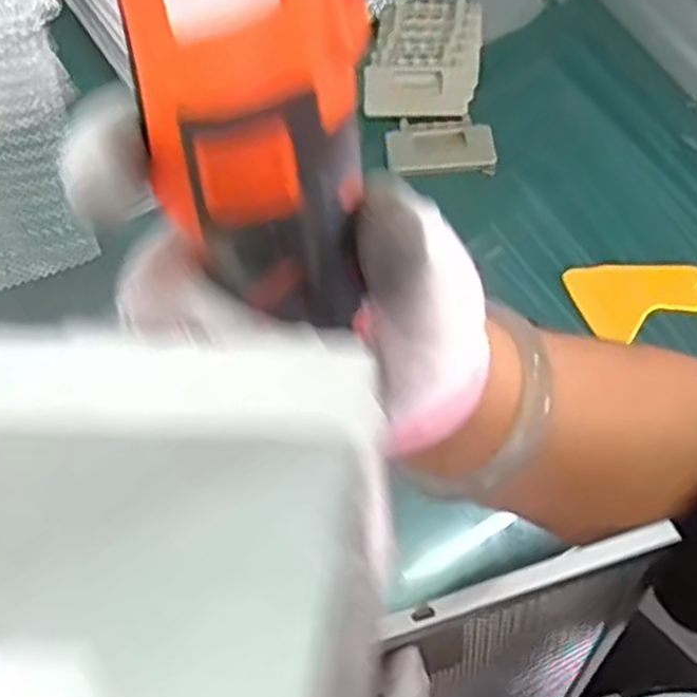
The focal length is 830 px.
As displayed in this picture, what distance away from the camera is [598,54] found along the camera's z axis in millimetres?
799

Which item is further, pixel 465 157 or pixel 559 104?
pixel 559 104

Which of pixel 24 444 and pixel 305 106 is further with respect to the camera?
pixel 305 106

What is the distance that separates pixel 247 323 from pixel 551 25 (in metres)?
0.770

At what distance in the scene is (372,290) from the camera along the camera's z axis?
17.9cm

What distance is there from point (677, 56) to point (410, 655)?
1.892ft

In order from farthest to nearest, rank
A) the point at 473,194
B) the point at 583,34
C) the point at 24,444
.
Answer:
1. the point at 473,194
2. the point at 583,34
3. the point at 24,444

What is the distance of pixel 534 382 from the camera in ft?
0.974

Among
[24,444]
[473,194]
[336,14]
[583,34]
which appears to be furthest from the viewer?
[473,194]

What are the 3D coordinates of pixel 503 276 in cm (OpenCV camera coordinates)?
(19.2, -8.9, 103.8)

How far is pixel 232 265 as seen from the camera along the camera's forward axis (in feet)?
0.570

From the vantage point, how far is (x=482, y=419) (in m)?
0.286

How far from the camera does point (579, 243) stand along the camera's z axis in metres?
0.916

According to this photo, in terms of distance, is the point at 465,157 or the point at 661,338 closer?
the point at 465,157

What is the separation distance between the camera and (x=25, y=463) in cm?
10.7

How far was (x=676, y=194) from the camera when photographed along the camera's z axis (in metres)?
0.767

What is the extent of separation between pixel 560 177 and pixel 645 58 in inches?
7.30

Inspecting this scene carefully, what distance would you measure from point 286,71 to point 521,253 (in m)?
0.889

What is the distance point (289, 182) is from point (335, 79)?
2.0cm

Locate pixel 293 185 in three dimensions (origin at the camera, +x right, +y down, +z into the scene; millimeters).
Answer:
(-10, -30, 154)

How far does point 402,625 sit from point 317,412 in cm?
24.6

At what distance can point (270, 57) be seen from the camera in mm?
141

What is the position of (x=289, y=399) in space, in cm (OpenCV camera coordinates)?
(-0.8, 0.7, 10.9)
